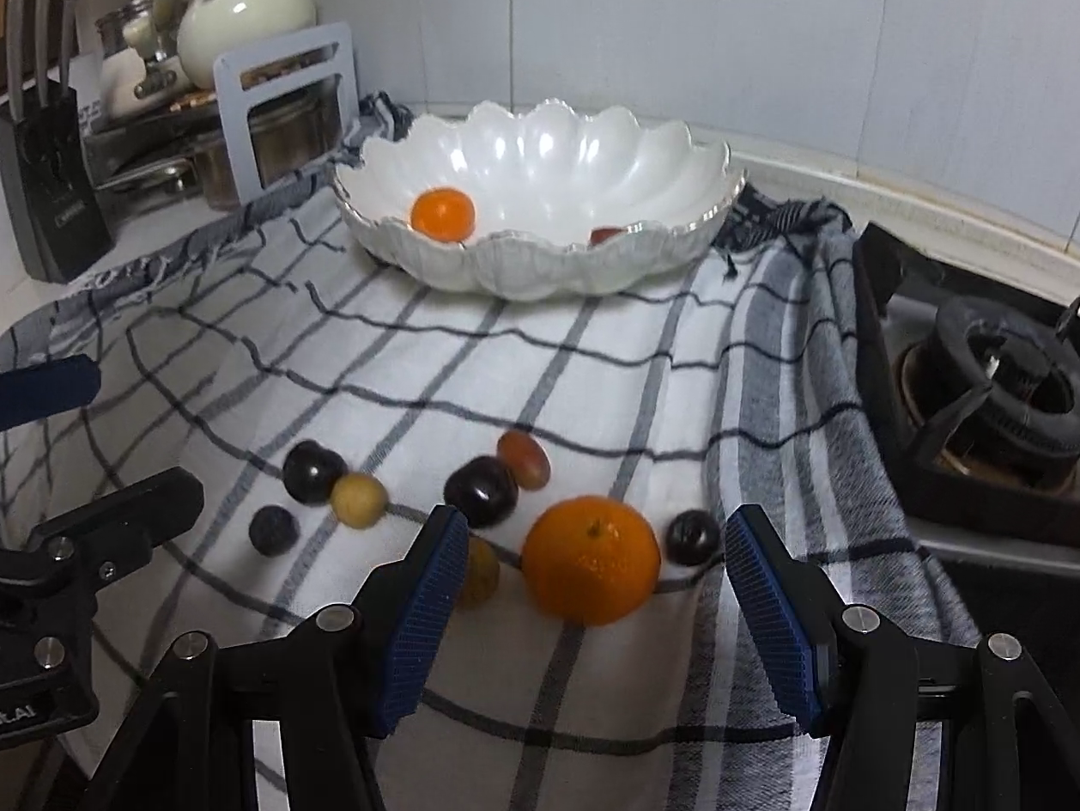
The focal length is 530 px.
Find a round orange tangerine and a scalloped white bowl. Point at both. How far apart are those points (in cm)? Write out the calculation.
Round orange tangerine: at (591, 560), depth ≈ 16.0 cm
Scalloped white bowl: at (538, 159), depth ≈ 44.7 cm
Offset across the image ≈ 25.4 cm
Depth offset = 44.7 − 16.0 = 28.7 cm
Total distance = √(offset across the image² + depth offset²) = √(25.4² + 28.7²) = 38.3 cm
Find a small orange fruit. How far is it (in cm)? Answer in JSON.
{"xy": [441, 215], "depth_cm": 34.2}
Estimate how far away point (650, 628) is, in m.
0.173
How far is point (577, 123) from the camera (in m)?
0.450
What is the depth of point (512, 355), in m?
0.283
